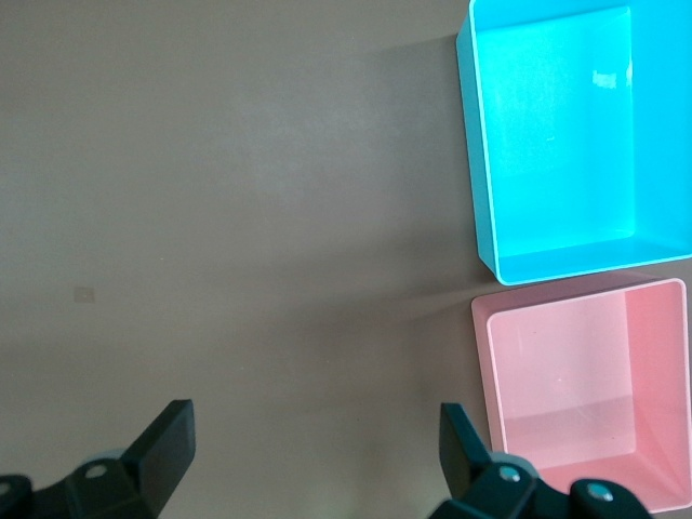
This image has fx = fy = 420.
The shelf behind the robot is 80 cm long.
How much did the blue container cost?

Can't tell from the photo.

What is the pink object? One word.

Bin

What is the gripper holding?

The gripper isn't holding anything.

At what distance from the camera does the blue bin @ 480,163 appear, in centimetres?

Roughly 49.1 centimetres

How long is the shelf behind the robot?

The shelf behind the robot is 80 cm long.

